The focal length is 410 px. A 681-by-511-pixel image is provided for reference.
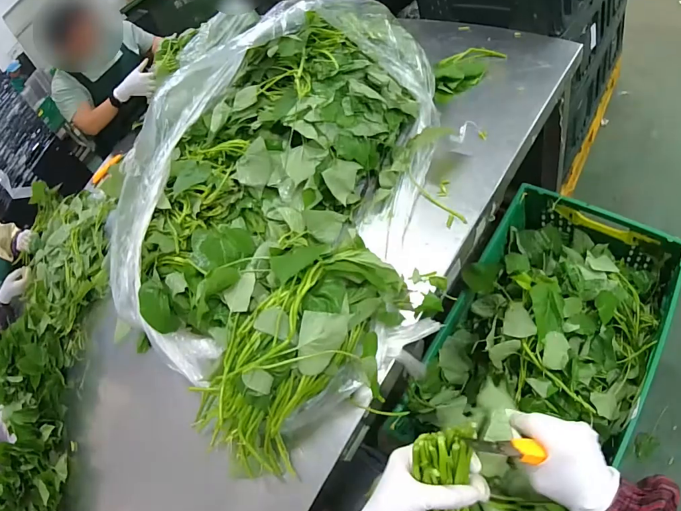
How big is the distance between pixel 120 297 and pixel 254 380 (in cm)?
32.9

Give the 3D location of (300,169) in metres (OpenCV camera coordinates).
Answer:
(-0.061, -0.124, 0.589)

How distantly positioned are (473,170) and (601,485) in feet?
1.622

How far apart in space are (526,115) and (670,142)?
4.372 feet

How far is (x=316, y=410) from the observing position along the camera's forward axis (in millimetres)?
503

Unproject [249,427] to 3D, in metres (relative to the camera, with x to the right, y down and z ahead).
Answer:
(-0.122, 0.206, 0.473)

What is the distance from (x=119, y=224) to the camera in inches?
23.81

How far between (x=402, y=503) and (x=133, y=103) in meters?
1.490

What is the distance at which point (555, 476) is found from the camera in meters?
0.271

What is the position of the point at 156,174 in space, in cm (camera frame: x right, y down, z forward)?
(-32.1, -14.3, 64.8)

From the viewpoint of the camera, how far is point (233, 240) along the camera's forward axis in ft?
1.996

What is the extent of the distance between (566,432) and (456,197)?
400 mm

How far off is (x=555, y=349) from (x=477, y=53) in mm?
635

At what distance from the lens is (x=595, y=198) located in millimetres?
1362

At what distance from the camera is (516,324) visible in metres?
0.646

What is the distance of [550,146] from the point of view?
39.85 inches

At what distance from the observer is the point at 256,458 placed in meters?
0.470

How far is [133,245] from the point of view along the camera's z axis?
61.6cm
